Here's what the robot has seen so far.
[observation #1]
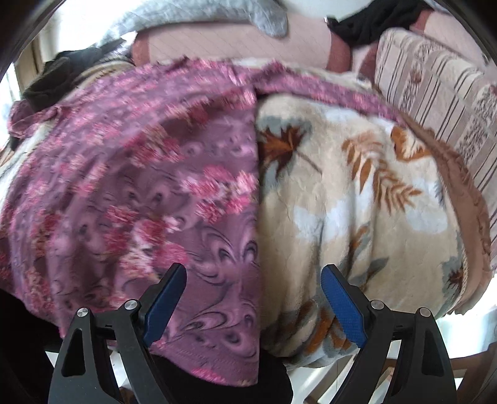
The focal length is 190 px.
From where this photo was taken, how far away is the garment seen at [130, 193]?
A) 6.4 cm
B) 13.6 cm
B) 13.6 cm

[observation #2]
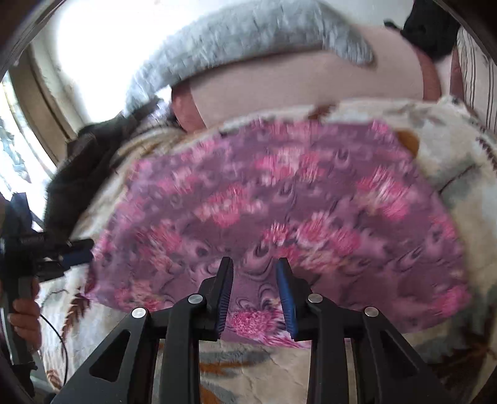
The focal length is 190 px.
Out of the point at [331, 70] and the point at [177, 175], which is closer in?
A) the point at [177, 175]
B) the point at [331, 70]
A) the point at [177, 175]

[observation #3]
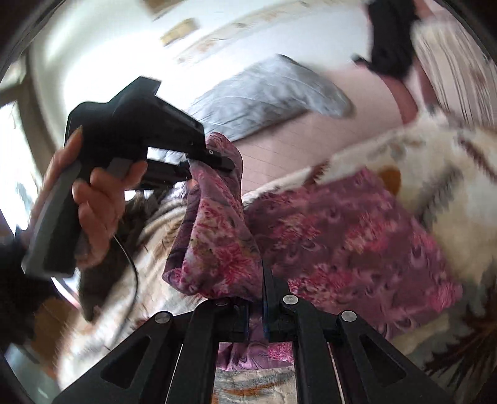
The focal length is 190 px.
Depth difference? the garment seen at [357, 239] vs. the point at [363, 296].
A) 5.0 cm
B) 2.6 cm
A) 5.0 cm

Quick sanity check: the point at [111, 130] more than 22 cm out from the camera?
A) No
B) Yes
A) No

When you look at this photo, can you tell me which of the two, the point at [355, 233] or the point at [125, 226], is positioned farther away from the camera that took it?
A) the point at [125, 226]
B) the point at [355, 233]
A) the point at [125, 226]

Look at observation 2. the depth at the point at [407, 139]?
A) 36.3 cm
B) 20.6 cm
B) 20.6 cm

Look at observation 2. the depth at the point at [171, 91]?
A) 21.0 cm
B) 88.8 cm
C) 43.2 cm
C) 43.2 cm

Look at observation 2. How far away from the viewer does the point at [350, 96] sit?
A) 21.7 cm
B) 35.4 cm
B) 35.4 cm

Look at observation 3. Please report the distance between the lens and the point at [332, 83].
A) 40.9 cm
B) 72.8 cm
A) 40.9 cm

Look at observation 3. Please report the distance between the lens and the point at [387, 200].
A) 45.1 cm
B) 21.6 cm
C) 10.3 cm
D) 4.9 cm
B) 21.6 cm

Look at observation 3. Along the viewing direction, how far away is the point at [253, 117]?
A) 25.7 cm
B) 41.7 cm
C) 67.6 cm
B) 41.7 cm

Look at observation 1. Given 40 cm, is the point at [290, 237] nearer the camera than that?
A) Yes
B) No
A) Yes

